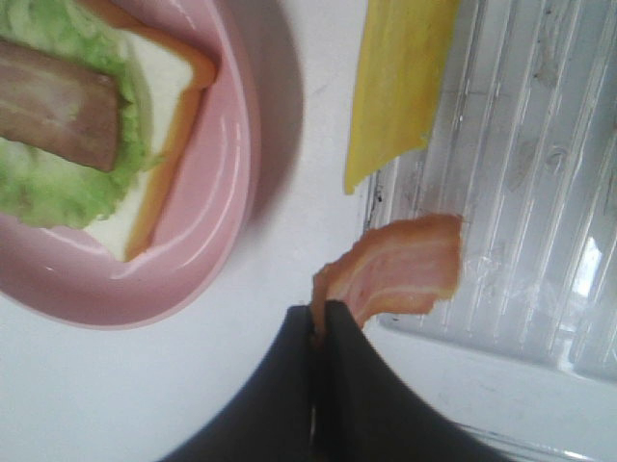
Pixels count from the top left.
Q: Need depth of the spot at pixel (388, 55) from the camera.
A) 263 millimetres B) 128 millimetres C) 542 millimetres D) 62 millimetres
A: B) 128 millimetres
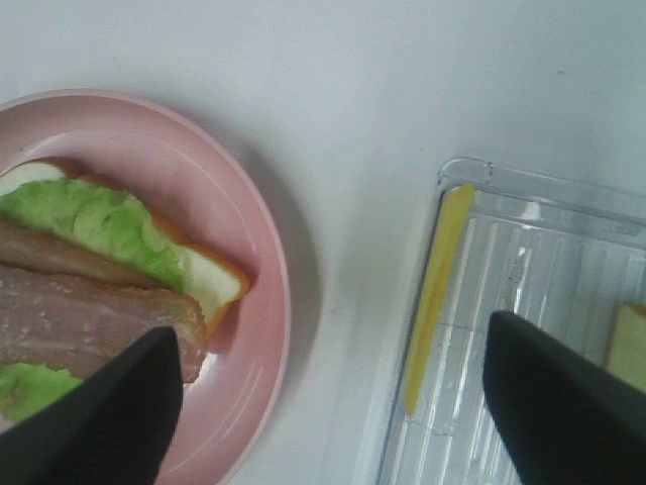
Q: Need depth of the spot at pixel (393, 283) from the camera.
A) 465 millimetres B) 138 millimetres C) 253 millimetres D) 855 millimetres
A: C) 253 millimetres
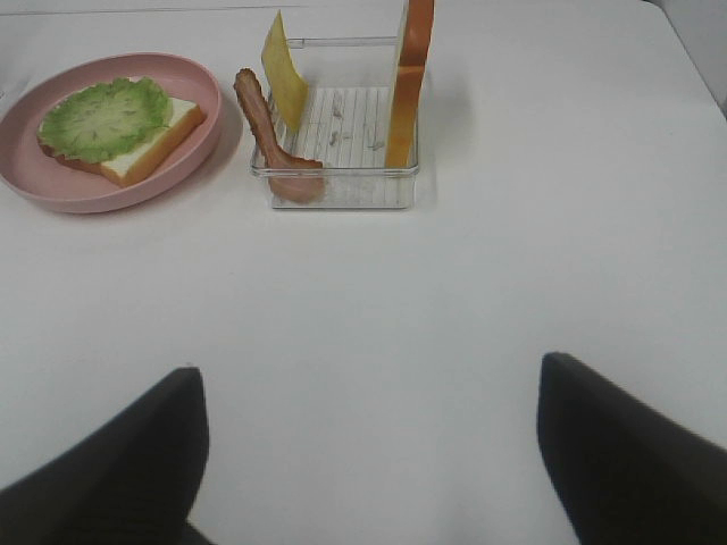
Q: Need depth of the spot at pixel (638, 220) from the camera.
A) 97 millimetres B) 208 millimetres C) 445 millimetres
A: C) 445 millimetres
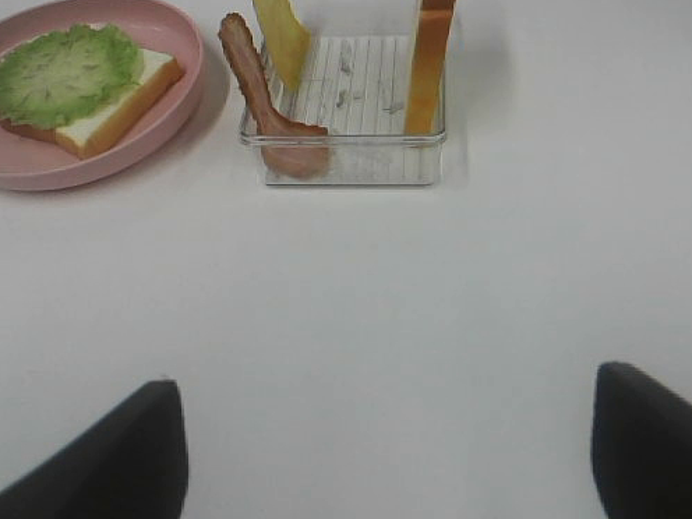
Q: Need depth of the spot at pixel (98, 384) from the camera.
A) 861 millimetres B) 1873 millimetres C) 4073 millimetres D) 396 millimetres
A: D) 396 millimetres
